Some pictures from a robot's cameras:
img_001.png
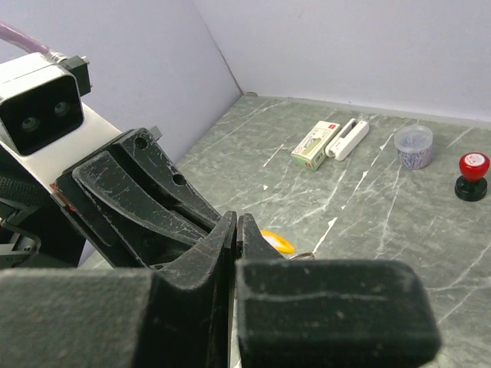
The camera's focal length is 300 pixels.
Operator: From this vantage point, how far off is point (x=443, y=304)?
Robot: Point (x=443, y=304) is at a depth of 15.5 inches.
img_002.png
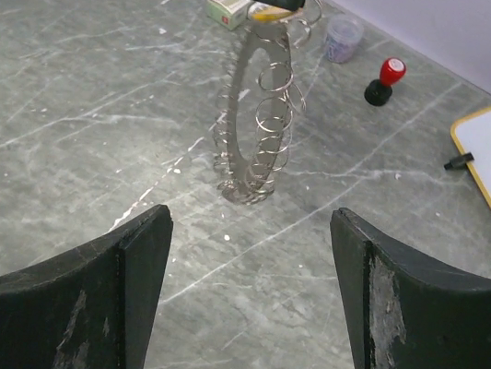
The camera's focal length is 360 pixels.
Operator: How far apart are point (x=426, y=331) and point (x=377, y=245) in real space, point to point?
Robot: Measured in 3D, the distance from point (x=426, y=331) to point (x=377, y=245) is 1.4 inches.
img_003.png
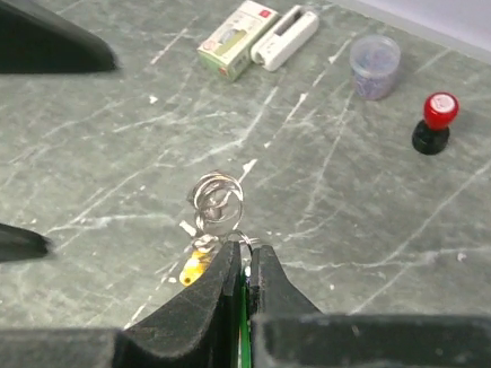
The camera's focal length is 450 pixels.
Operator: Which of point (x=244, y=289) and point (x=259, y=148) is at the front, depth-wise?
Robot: Looking at point (x=244, y=289) and point (x=259, y=148), the camera sits closer to point (x=244, y=289).
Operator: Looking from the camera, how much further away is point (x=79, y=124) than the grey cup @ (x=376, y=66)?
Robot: The range offset of point (x=79, y=124) beyond the grey cup @ (x=376, y=66) is 3.9 inches.
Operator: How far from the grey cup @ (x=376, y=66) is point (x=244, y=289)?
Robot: The 3D distance between point (x=244, y=289) and the grey cup @ (x=376, y=66) comes to 18.9 inches.
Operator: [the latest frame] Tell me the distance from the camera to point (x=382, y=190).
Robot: The estimated depth of point (x=382, y=190) from the camera is 20.0 inches.
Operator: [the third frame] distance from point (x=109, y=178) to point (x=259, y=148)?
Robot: The vector from point (x=109, y=178) to point (x=259, y=148) has a length of 7.8 inches.
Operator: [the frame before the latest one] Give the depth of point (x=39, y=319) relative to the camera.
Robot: As far as I can tell, point (x=39, y=319) is 2.5 inches from the camera.
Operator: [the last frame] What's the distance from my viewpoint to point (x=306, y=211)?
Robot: The distance between the lens and point (x=306, y=211) is 20.2 inches.
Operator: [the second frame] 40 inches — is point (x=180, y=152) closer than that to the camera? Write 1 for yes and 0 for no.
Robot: 1
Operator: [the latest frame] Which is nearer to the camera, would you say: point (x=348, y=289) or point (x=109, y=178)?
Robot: Of point (x=109, y=178) and point (x=348, y=289), the one nearer the lens is point (x=348, y=289).
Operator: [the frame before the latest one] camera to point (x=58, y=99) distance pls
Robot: The depth of point (x=58, y=99) is 20.4 inches.
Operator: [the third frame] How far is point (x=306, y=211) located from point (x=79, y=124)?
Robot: A string stretched from point (x=306, y=211) to point (x=79, y=124) would measure 13.4 inches.
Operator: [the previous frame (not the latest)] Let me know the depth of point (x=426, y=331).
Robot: Point (x=426, y=331) has a depth from the camera of 2.5 inches.
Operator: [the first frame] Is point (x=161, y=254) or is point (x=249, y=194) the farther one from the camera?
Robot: From the camera's viewpoint, the farther of point (x=161, y=254) and point (x=249, y=194) is point (x=249, y=194).
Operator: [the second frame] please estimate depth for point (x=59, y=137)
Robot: From the lens, point (x=59, y=137) is about 19.4 inches away.
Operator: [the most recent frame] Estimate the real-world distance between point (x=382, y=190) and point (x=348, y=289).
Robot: Point (x=382, y=190) and point (x=348, y=289) sit about 4.9 inches from each other.
